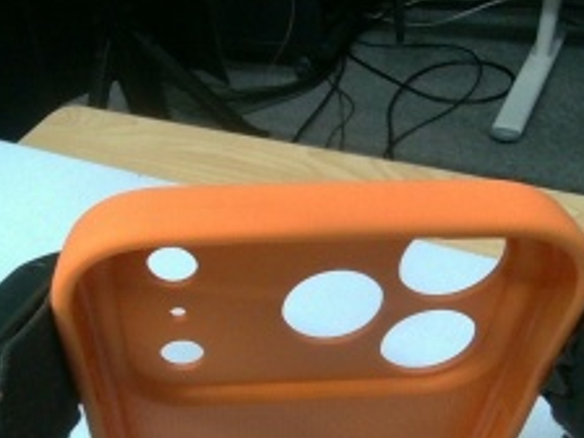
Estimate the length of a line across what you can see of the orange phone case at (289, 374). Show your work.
Real size ~ 7.0 cm
Opposite edges: (78, 378), (547, 371)
Size in the image = sqrt((547 - 78)**2 + (378 - 371)**2) = 469 px
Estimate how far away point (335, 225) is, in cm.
6.9
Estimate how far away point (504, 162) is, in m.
1.325
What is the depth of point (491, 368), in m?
0.091
